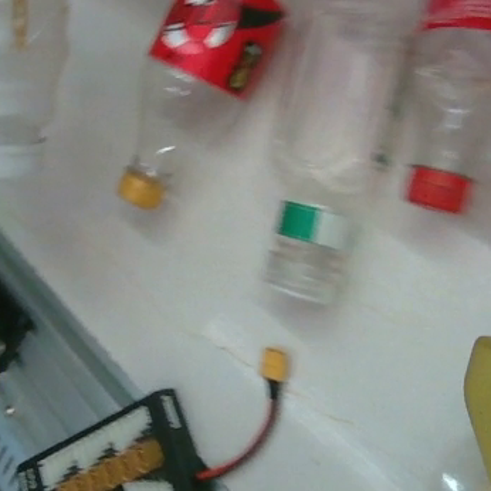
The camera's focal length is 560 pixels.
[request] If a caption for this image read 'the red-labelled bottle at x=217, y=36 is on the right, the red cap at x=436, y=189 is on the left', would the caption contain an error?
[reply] Yes
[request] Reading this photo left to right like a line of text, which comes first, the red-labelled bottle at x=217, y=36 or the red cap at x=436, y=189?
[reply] The red-labelled bottle
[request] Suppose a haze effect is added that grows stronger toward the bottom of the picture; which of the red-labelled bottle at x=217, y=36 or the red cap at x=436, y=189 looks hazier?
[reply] The red cap
